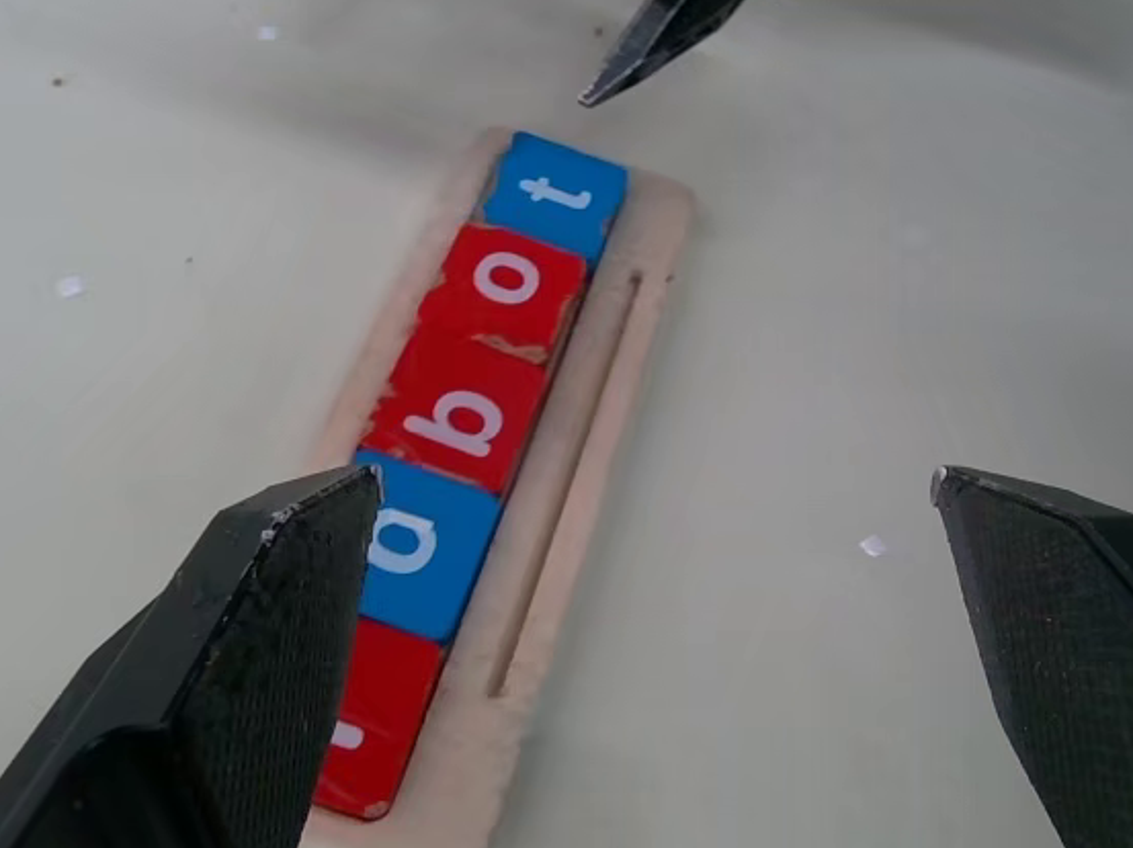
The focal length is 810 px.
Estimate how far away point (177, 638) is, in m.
0.06
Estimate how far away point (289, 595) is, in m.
0.07
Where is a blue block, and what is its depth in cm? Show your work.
Position in the image: (437, 523)
Endpoints: (379, 622), (432, 473)
Size in pixels = √((432 − 379)² + (622 − 473)²) = 158 px
Real size ≈ 3.0 cm
Distance = focal length × real size ÷ size in pixels = 810 × 3.0 ÷ 158 = 15.4 cm
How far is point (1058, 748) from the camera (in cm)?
7.5
